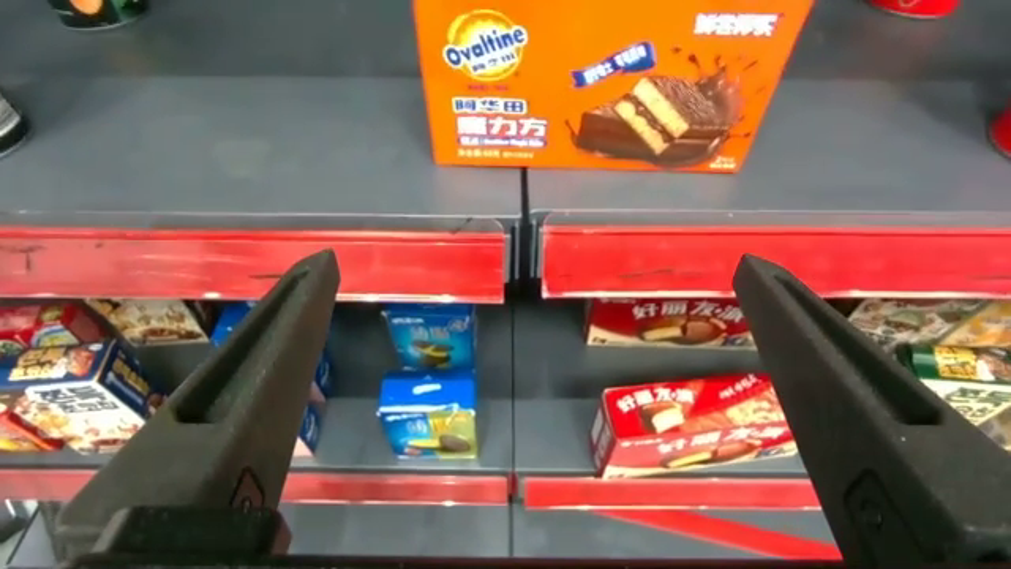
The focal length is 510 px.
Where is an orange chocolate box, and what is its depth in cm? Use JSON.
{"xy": [608, 79], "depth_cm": 27.2}
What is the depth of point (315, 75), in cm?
37.4
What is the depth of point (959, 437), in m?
0.074
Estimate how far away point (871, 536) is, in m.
0.078
